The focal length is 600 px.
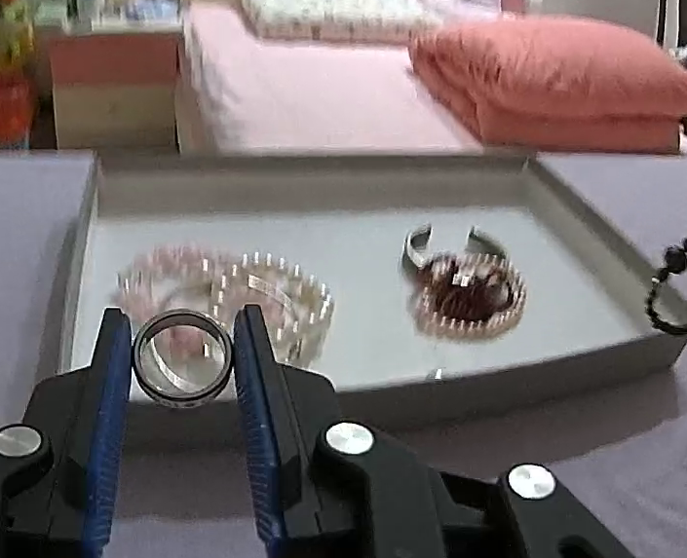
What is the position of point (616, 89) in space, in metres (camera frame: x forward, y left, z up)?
(1.289, -0.678, 0.408)

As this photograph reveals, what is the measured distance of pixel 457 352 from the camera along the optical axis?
308 millimetres

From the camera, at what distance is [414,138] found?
1.295m

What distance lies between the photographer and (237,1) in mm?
1996

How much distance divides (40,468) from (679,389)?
1.094 feet

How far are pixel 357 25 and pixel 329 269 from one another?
5.366ft

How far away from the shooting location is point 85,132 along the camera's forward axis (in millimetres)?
1868

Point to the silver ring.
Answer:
[182,372]

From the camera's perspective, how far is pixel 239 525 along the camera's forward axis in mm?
209

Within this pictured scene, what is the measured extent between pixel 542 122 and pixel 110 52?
1.340 m

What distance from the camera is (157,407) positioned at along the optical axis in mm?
207

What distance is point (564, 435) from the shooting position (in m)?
0.269

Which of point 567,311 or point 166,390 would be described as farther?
point 567,311

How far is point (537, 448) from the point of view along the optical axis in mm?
261

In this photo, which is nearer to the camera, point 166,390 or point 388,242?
point 166,390

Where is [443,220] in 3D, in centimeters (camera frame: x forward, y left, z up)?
(41.1, -7.0, 3.8)

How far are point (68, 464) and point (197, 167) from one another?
0.322 metres

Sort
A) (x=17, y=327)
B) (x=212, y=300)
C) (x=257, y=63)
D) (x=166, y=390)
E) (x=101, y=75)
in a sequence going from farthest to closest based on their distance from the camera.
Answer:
(x=101, y=75)
(x=257, y=63)
(x=212, y=300)
(x=17, y=327)
(x=166, y=390)
